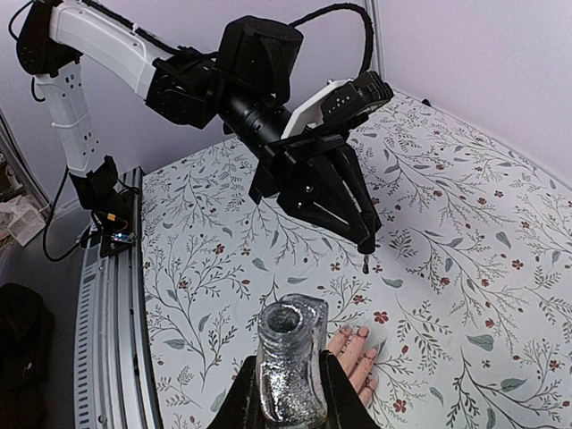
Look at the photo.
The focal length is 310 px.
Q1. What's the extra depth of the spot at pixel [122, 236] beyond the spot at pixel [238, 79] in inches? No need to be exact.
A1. Depth difference is 9 inches.

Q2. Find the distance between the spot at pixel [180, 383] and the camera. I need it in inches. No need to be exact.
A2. 12 inches from the camera.

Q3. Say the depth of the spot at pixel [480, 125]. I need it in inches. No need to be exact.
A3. Somewhere near 22 inches.

